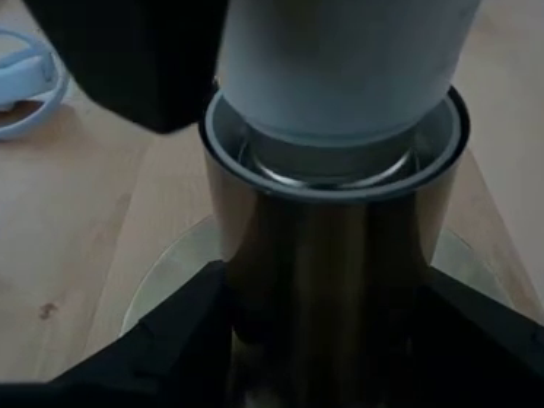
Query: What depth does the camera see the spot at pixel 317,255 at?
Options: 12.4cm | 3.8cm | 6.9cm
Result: 6.9cm
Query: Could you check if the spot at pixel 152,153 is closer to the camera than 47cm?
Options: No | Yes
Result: Yes
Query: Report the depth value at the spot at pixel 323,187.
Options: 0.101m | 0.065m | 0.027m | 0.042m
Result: 0.065m
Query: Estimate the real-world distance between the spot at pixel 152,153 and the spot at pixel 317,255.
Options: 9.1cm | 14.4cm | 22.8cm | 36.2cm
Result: 14.4cm
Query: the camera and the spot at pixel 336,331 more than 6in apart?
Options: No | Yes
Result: No
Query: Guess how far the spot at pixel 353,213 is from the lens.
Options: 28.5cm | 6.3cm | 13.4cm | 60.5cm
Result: 6.3cm
